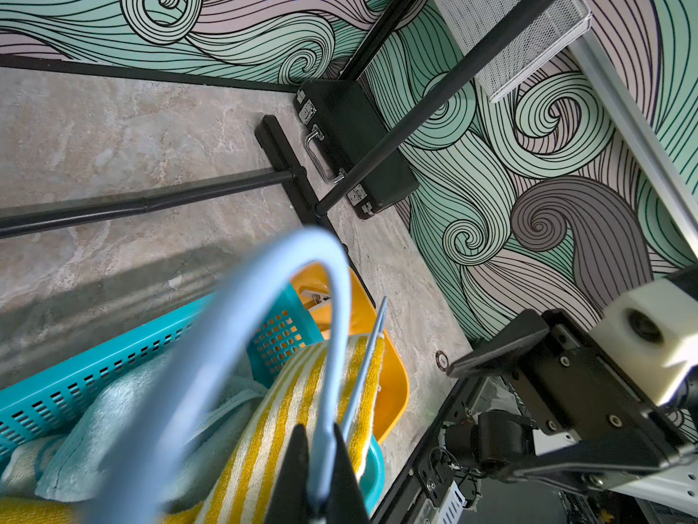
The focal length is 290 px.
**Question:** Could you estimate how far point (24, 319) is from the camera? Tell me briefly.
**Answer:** Approximately 9.9 in.

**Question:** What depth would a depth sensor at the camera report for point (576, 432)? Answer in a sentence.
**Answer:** I'd estimate 8.8 in.

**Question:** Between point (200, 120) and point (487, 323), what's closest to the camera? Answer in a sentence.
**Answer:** Point (200, 120) is closer.

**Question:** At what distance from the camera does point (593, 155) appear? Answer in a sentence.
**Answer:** The camera is 23.2 in from point (593, 155).

